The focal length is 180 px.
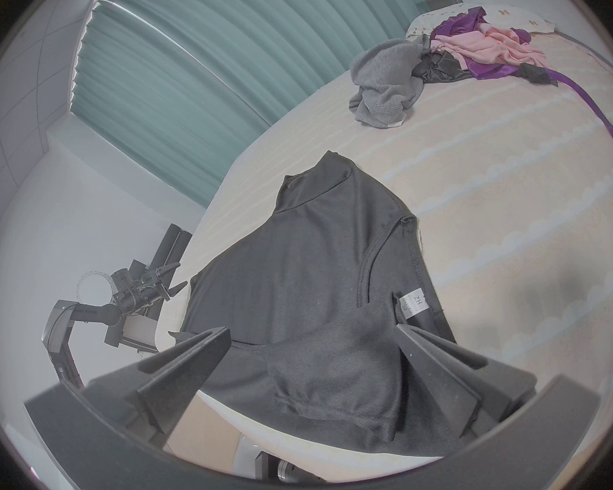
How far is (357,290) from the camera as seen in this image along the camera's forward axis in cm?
17.7

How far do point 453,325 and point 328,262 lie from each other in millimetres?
148

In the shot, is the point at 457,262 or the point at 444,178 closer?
the point at 457,262

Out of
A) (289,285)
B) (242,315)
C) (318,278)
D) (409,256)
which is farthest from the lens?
(242,315)

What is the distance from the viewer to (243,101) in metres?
1.242

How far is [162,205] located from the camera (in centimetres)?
200.5

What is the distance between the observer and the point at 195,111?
1291 mm

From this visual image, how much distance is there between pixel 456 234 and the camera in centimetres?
13.7

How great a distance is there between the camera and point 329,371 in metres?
0.142

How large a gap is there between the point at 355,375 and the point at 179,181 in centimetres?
283.8

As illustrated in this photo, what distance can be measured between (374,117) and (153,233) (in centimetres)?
269.8

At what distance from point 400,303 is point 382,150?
0.238 metres

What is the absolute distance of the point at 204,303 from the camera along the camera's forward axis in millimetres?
402

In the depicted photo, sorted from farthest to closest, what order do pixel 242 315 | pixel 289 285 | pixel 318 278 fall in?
1. pixel 242 315
2. pixel 289 285
3. pixel 318 278

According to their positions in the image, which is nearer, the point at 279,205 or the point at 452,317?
the point at 452,317

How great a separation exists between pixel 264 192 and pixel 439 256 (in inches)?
17.61

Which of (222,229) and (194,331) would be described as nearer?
(194,331)

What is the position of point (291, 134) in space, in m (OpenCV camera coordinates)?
(-0.058, -0.437, 0.638)

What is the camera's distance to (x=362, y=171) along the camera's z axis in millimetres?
242

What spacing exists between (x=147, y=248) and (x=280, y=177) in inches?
94.94

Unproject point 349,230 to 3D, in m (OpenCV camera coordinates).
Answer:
(0.053, -0.017, 0.217)

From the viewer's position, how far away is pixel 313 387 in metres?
0.143

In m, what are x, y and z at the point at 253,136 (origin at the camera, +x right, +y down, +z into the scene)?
(-0.522, -1.060, 1.542)
